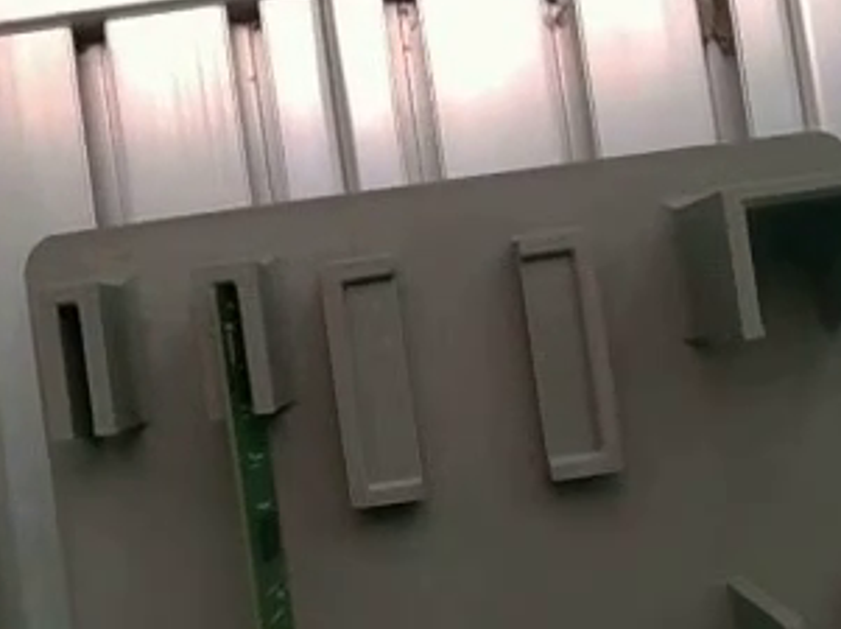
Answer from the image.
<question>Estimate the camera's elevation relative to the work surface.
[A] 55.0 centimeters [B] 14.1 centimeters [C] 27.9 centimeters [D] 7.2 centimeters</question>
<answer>C</answer>
